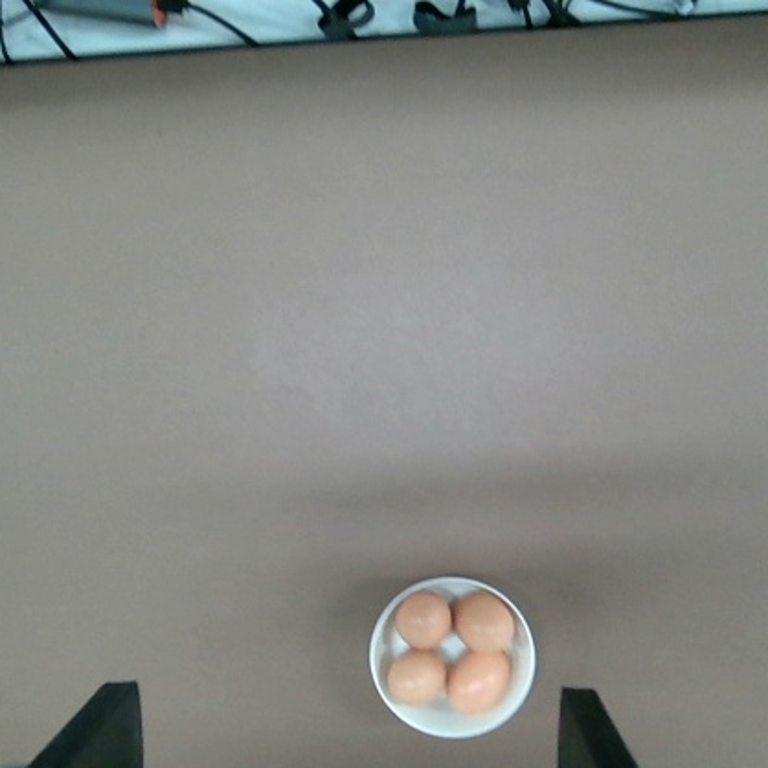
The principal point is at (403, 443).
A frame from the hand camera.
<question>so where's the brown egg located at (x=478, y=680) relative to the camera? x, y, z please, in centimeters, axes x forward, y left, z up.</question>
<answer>(51.5, -5.5, -17.2)</answer>
